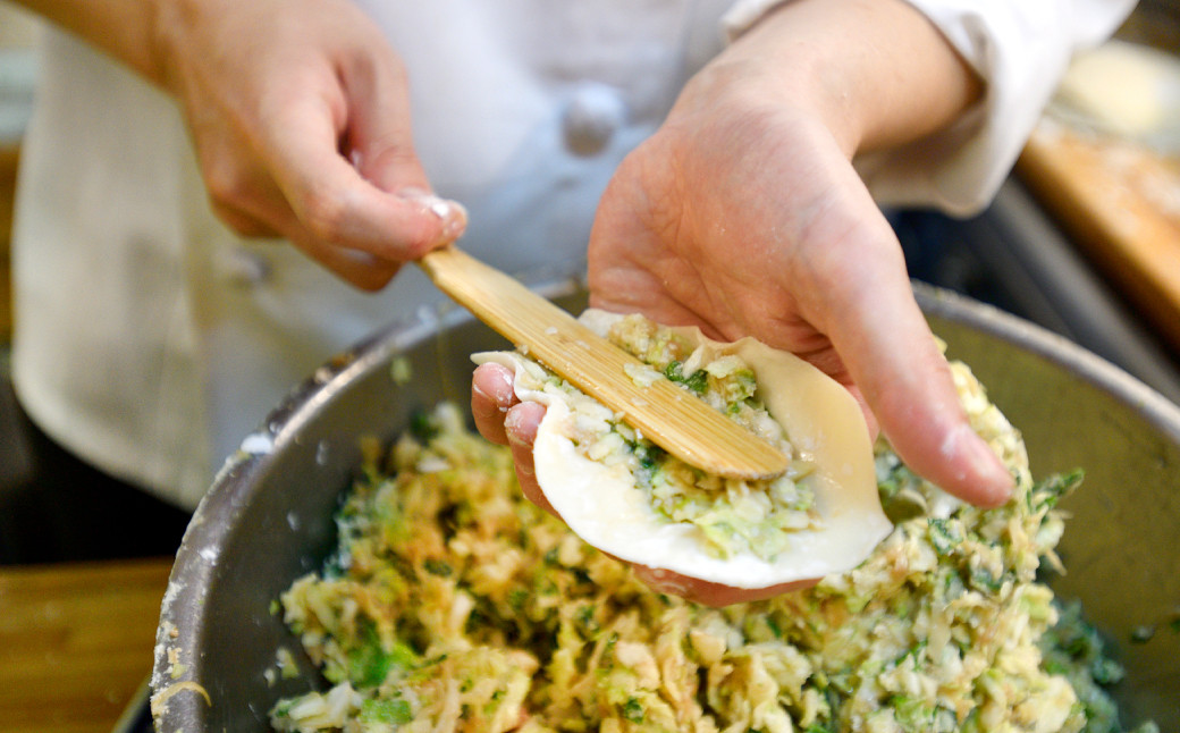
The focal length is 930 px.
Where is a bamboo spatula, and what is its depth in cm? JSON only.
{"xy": [603, 370], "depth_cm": 24.4}
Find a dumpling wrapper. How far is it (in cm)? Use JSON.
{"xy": [681, 544], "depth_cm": 21.3}
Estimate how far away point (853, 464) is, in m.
0.227
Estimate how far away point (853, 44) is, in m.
0.283
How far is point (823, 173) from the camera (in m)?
0.221
